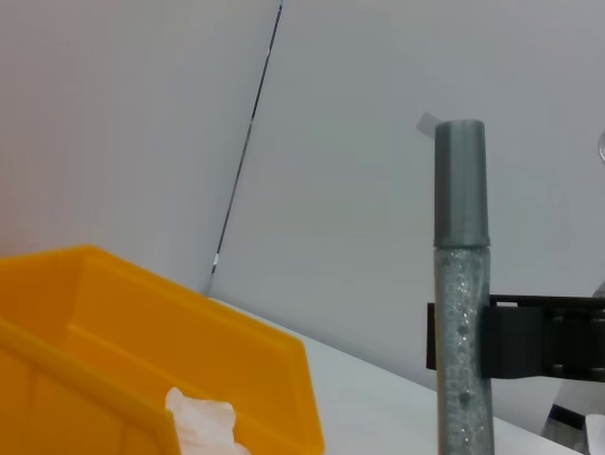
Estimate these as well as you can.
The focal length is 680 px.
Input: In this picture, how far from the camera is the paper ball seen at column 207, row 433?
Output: That's 40.8 centimeters.
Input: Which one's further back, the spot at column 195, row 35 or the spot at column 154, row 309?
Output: The spot at column 195, row 35 is deeper.
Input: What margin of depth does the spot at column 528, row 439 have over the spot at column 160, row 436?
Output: 36.1 centimeters more distance.
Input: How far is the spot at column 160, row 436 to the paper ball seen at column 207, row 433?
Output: Around 10.6 centimeters, point to point.
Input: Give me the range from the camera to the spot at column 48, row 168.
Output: Depth: 49.9 centimeters.
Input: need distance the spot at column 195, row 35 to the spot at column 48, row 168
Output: Straight line: 20.2 centimeters.
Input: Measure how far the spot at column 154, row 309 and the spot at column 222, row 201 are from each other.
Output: Best guess: 33.3 centimeters.
